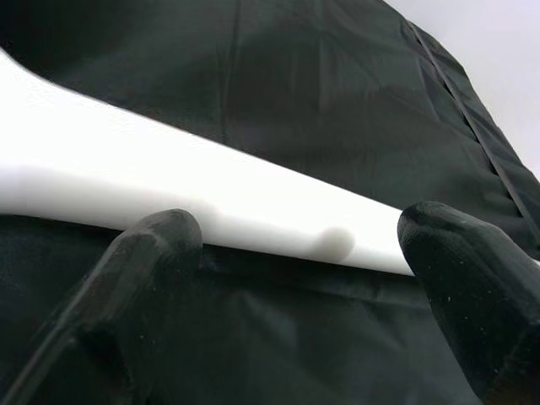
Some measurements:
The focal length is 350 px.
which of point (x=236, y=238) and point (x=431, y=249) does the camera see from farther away point (x=236, y=238)
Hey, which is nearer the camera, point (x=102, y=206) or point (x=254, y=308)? point (x=102, y=206)
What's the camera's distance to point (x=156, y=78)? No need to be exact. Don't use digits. fifteen centimetres
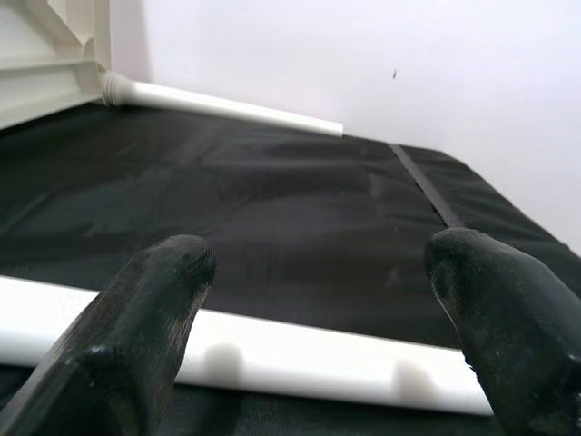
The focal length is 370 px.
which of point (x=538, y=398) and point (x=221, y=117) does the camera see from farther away point (x=221, y=117)
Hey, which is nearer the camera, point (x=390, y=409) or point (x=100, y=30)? point (x=390, y=409)
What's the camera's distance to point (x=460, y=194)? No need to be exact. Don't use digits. forty-two centimetres
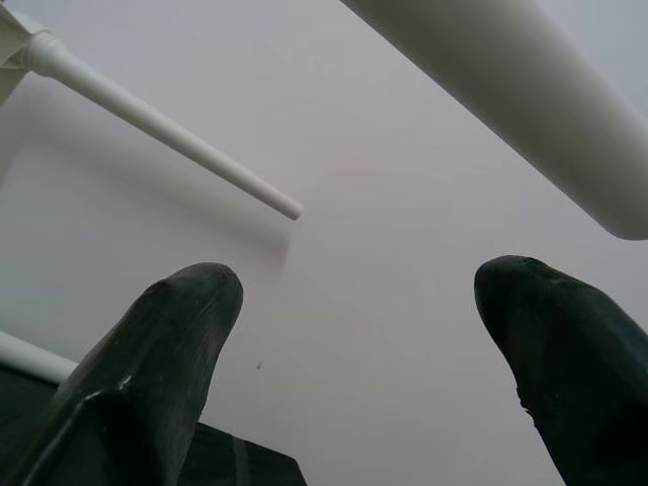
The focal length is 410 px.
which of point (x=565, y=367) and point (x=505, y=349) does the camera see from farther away point (x=505, y=349)
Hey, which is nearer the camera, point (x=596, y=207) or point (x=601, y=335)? point (x=601, y=335)
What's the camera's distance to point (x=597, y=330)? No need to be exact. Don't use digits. six centimetres
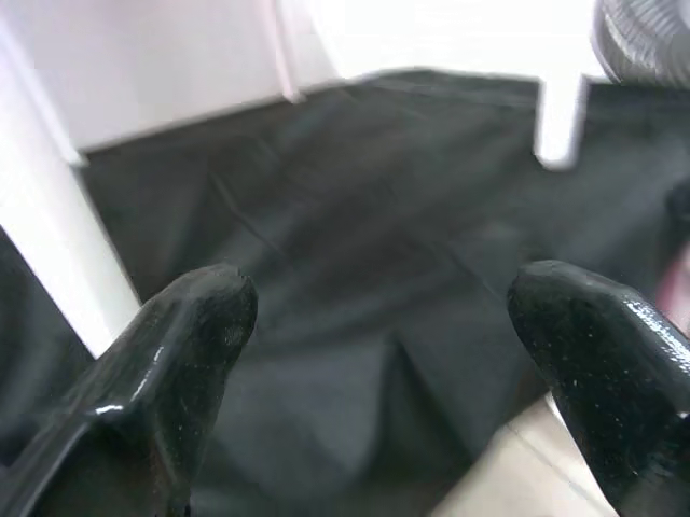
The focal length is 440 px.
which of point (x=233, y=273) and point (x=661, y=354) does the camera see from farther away point (x=233, y=273)
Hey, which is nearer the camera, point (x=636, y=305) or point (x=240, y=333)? point (x=636, y=305)
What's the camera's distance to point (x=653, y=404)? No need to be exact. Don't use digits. six centimetres
